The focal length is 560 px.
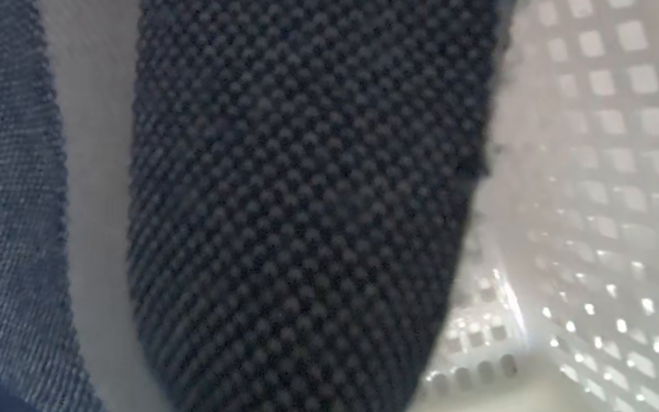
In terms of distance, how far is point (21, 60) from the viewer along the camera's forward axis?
95mm

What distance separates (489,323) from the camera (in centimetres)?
24.7

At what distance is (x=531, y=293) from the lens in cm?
23.6

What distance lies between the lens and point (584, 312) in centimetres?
20.4

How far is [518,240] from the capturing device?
0.754 feet

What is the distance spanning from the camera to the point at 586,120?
6.48 inches
